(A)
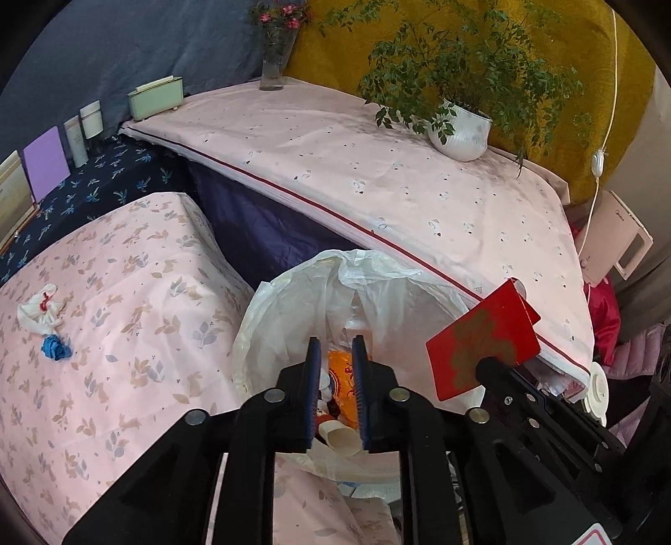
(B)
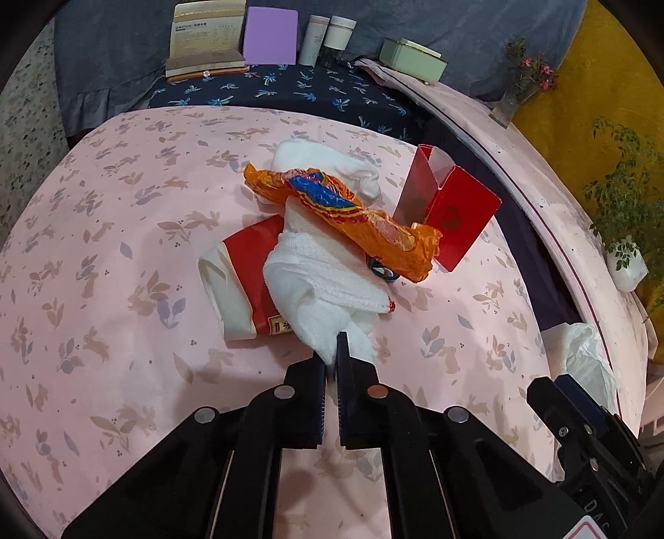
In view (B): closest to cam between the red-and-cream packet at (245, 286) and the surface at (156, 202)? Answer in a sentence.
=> Pretty sure it's the red-and-cream packet at (245, 286).
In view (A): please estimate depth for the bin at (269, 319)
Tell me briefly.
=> Roughly 27 cm.
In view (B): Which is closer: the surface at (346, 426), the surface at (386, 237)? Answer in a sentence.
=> The surface at (346, 426) is nearer the lens.
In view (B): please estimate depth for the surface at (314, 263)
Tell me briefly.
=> About 13 cm.
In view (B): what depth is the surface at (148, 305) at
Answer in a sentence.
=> Its depth is about 14 cm.
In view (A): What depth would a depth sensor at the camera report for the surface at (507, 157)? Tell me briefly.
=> Looks like 65 cm.
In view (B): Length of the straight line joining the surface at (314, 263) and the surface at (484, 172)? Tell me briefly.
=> 64 cm
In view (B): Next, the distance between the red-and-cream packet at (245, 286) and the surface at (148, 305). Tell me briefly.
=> Estimated: 8 cm.
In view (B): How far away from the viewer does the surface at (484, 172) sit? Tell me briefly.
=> Around 54 cm.
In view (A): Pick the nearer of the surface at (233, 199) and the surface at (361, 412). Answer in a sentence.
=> That's the surface at (361, 412).
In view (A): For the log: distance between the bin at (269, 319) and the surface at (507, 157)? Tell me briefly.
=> Estimated: 87 cm.
